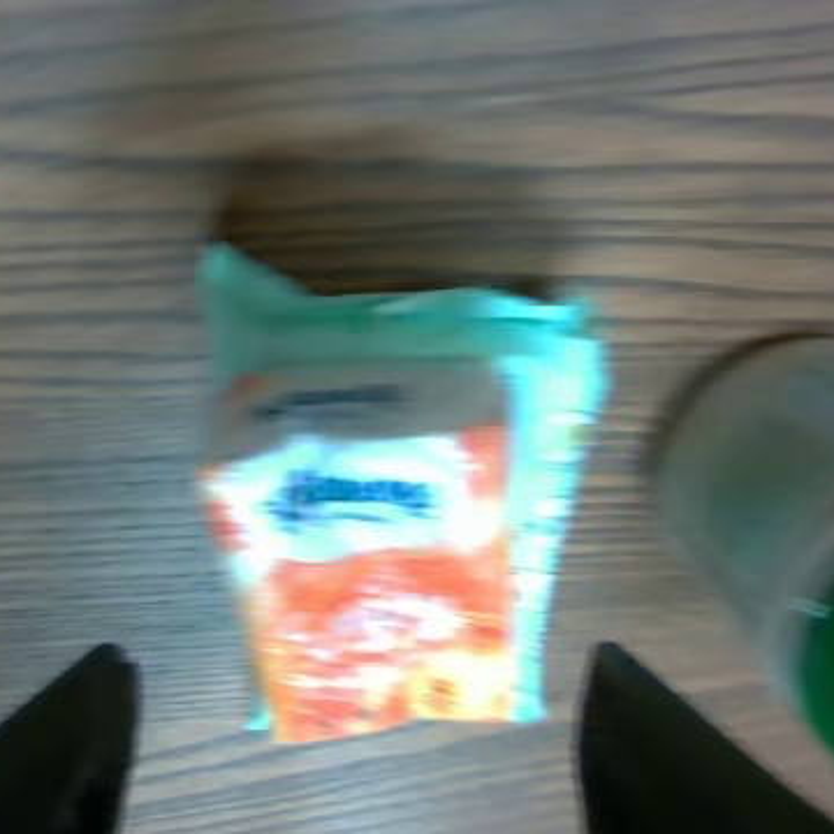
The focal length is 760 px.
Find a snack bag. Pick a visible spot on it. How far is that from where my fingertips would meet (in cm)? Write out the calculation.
Where the fingertips would meet: at (337, 685), depth ≈ 9.5 cm
Snack bag: at (406, 401), depth ≈ 12.2 cm
Forward = object depth - fingertip depth = 12.2 - 9.5 = 2.7 cm
Right of the fingertips ≈ 1.1 cm
Down from the fingertips ≈ -3.7 cm
Straight-line distance = √(forward² + right² + down²) = √(2.7² + 1.1² + (-3.7)²) = 4.7 cm
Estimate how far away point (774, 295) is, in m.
0.167
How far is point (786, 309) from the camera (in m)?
0.169
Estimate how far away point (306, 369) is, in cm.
12.9
